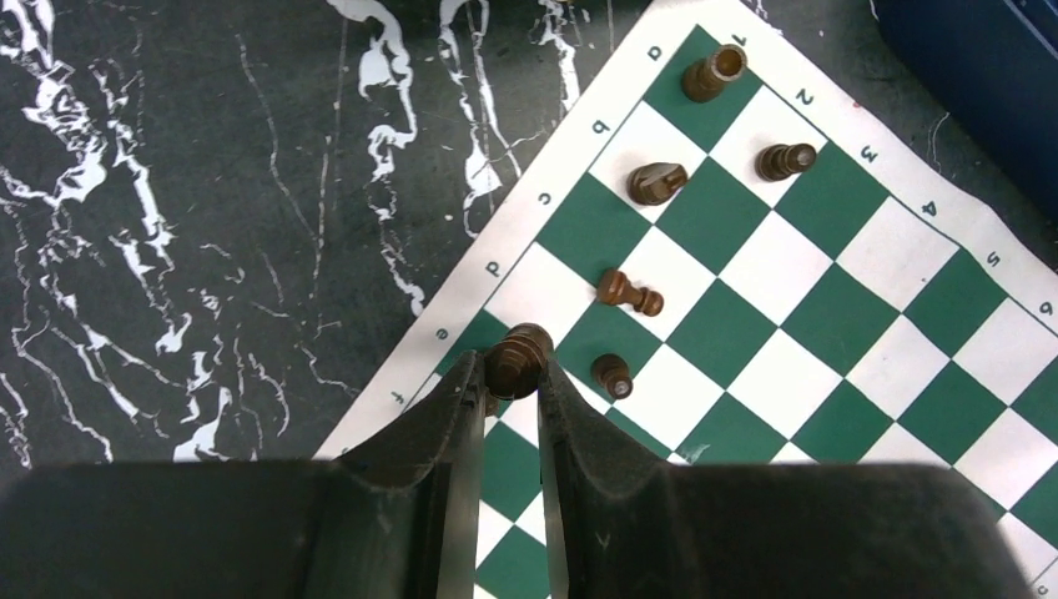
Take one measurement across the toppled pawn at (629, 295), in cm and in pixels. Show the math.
Actual size ≈ 2.9 cm
Edges: (600, 281), (660, 311)
Size in the image = sqrt((660 - 600)^2 + (311 - 281)^2) = 67 px
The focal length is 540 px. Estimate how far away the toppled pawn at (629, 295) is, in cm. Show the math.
Distance from the camera = focal length * actual size / size in the image = 540 * 2.9 / 67 = 23.4 cm
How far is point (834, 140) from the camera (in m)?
0.23
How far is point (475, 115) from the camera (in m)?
0.23
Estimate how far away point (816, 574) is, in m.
0.03
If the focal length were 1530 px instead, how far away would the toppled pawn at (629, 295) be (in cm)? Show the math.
Distance from the camera = focal length * actual size / size in the image = 1530 * 2.9 / 67 = 66.2 cm
